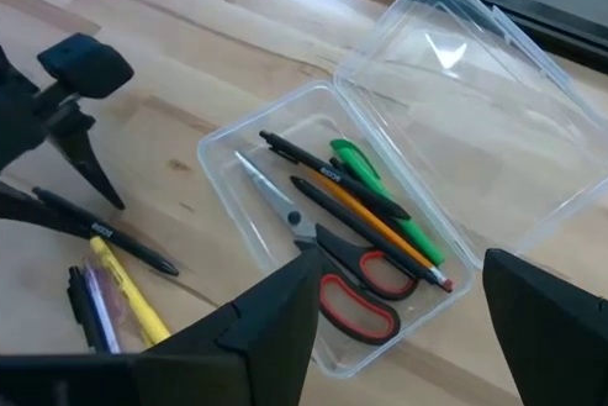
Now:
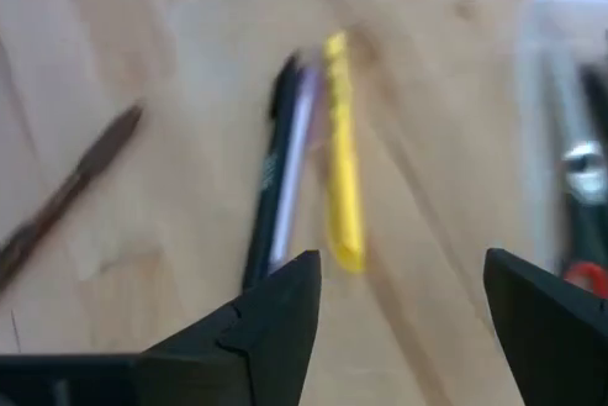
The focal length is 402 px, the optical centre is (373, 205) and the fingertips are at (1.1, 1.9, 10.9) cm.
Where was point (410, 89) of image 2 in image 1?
[170, 240]
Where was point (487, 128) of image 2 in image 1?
[229, 233]
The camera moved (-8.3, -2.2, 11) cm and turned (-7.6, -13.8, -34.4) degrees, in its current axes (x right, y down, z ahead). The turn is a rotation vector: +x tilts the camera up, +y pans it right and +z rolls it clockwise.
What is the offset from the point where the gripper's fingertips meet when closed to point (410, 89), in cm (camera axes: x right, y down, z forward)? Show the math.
Same point in image 1: (170, 240)
Lens distortion: small
Without the rotation = (170, 240) rotated by (7.6, 13.8, 34.4) degrees = (303, 103)
Parallax in x = 303 − 410 = -107 px
Pixels from centre = 303 − 373 = -70 px
Depth = (focal length × move right − pixels from centre × move ahead) / parallax = (402 × (-8.3) − (-70) × 11) / (-107) = (-3336.6 − (-770)) / (-107) = -2566.6 / (-107) = 24.0 cm
Right of the camera = (x − centre x) × depth / focal length = (410 − 373) × 24.0 / 402 = 2.2 cm
Down from the camera = (y − centre y) × depth / focal length = (89 − 205) × 24.0 / 402 = -6.9 cm
Offset = (right, down, depth) − fingertips = (2.2, -6.9, 24.0) − (1.1, 1.9, 10.9) = (1.1, -8.8, 13.1) cm
Between the fingers? no
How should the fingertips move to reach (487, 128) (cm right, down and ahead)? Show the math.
Same point in image 1: (229, 233)
Lens distortion: small
Without the rotation = (229, 233) rotated by (7.6, 13.8, 34.4) degrees = (349, 127)
Parallax in x = 349 − 487 = -138 px
Pixels from centre = 349 − 373 = -24 px
Depth = (focal length × move right − pixels from centre × move ahead) / parallax = (402 × (-8.3) − (-24) × 11) / (-138) = (-3336.6 − (-264)) / (-138) = -3072.6 / (-138) = 22.3 cm
Right of the camera = (x − centre x) × depth / focal length = (487 − 373) × 22.3 / 402 = 6.3 cm
Down from the camera = (y − centre y) × depth / focal length = (128 − 205) × 22.3 / 402 = -4.3 cm
Offset = (right, down, depth) − fingertips = (6.3, -4.3, 22.3) − (1.1, 1.9, 10.9) = (5.2, -6.2, 11.4) cm
Between the fingers? no
